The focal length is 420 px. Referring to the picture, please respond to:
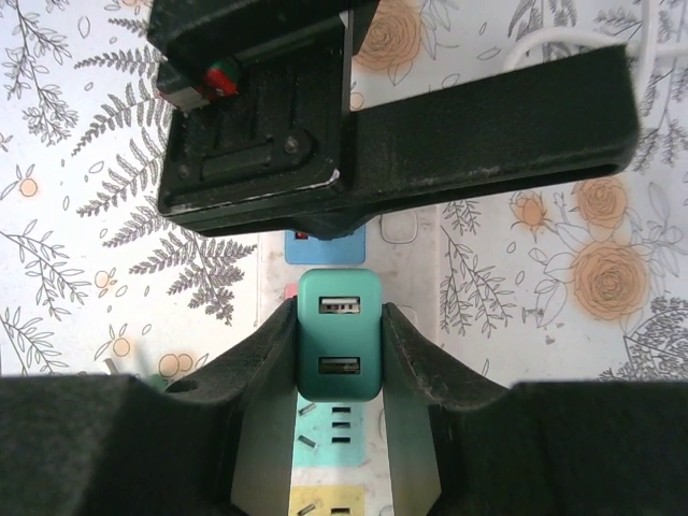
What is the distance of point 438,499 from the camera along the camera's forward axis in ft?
0.200

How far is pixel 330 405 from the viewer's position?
17.4 cm

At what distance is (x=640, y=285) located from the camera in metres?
0.216

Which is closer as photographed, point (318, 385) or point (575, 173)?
point (575, 173)

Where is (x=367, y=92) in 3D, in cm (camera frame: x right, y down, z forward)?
(1.1, -8.2, 21.2)

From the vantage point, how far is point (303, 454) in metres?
0.173

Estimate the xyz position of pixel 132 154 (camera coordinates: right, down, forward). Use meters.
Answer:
(-0.104, -0.050, 0.205)

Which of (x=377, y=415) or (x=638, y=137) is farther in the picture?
(x=377, y=415)

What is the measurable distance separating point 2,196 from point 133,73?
8.6cm

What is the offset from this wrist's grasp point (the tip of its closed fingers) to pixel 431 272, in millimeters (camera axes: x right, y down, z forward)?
(38, -12, 31)

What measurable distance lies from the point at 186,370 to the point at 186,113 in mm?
136

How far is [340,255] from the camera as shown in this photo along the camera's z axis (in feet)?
0.583

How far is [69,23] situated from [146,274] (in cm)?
13.0

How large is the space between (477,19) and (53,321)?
25.9 cm

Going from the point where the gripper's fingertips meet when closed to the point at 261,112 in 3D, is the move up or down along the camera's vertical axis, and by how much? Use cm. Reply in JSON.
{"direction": "up", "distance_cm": 5.2}

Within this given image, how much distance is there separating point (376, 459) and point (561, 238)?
0.462ft

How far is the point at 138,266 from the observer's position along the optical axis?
0.203m

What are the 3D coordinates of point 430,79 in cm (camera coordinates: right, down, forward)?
(4.3, -9.0, 21.4)

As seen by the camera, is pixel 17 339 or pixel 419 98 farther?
pixel 17 339

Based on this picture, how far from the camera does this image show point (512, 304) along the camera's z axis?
212mm

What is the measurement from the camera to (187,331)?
203mm

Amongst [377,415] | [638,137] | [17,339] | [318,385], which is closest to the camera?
[638,137]

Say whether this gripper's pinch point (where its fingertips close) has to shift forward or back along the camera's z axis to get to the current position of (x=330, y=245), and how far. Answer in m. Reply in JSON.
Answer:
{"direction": "forward", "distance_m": 0.028}

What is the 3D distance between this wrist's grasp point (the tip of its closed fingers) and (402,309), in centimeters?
3.8

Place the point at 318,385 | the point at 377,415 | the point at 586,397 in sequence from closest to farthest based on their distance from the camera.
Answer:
the point at 586,397 < the point at 318,385 < the point at 377,415

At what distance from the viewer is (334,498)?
17.5cm

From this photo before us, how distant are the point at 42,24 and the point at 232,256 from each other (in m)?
0.147
